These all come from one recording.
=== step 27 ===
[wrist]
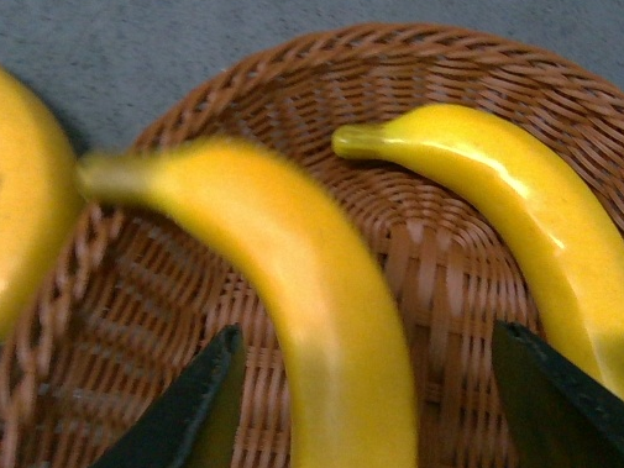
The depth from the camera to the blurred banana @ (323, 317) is 5in.
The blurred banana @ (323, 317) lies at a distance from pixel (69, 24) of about 11in.
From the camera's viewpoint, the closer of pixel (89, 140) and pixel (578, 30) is pixel (89, 140).
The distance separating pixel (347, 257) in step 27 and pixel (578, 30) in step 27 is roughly 12in.
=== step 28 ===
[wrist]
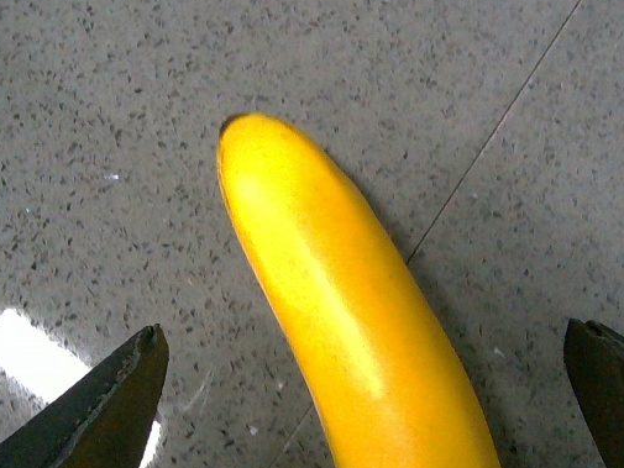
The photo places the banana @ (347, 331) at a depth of 4in.
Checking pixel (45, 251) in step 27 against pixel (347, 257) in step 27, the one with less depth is pixel (347, 257) in step 27.
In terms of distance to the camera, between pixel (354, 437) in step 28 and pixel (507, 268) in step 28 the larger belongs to pixel (507, 268) in step 28.
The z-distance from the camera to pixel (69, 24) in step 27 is 12in.
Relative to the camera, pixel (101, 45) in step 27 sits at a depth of 12in.
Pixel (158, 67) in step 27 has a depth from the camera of 11in.
